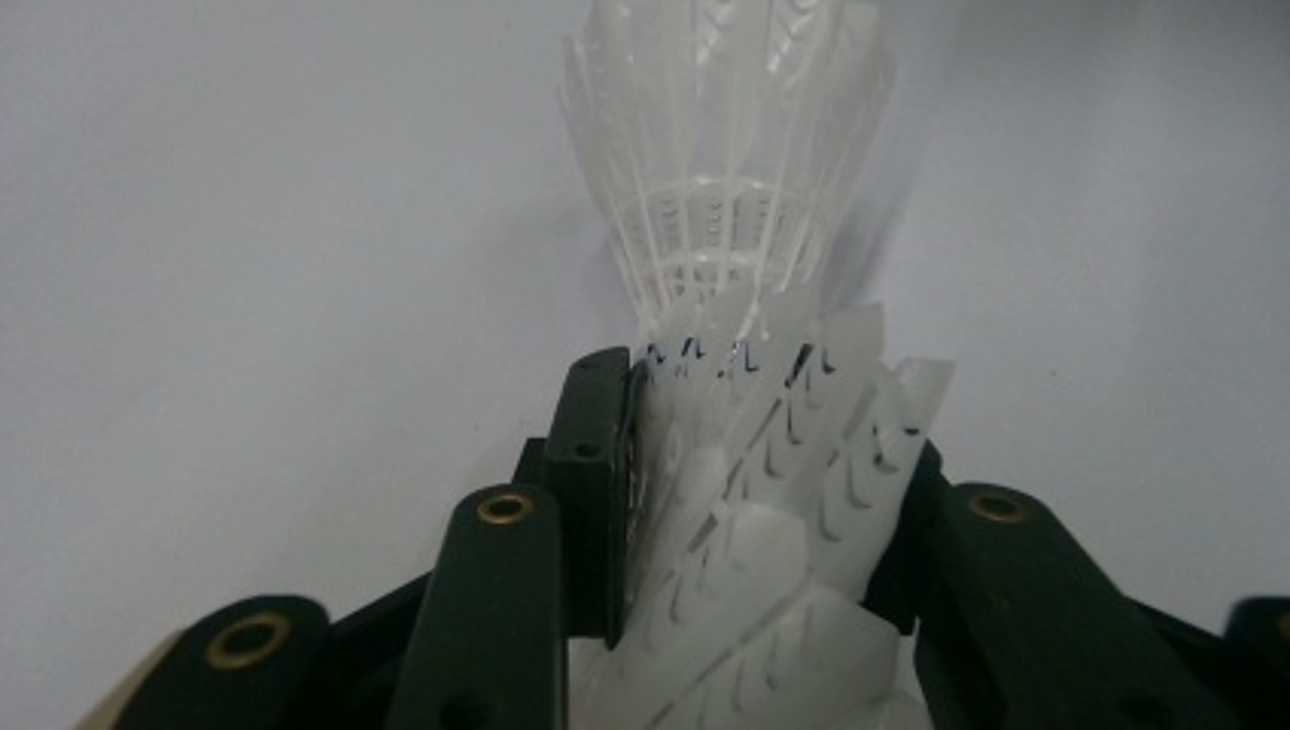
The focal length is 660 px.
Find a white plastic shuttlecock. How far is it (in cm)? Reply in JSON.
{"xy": [722, 98], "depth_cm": 9.8}
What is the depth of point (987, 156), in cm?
15.8
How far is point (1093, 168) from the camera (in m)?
0.152
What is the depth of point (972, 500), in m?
0.073
